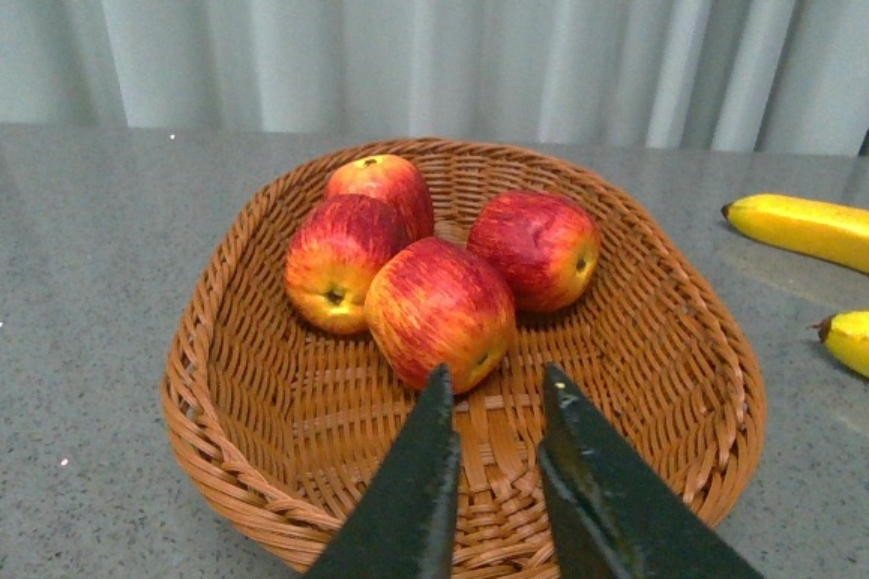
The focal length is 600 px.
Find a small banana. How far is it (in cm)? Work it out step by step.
Position in the image: (860, 239)
Endpoints: (815, 256), (832, 205)
Apparent size = √((832 - 815)² + (256 - 205)²) = 54 px
True size ≈ 3.9 cm
Distance = focal length × true size / apparent size = 600 × 3.9 / 54 = 43.3 cm
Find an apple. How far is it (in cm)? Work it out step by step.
Position in the image: (440, 306)
Endpoints: (387, 264), (493, 370)
Apparent size = √((493 - 387)² + (370 - 264)²) = 150 px
True size ≈ 6.9 cm
Distance = focal length × true size / apparent size = 600 × 6.9 / 150 = 27.6 cm
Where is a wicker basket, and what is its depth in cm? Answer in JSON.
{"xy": [287, 411], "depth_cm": 28.2}
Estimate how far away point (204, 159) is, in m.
0.584
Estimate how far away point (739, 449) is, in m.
0.196
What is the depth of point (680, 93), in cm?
62.4
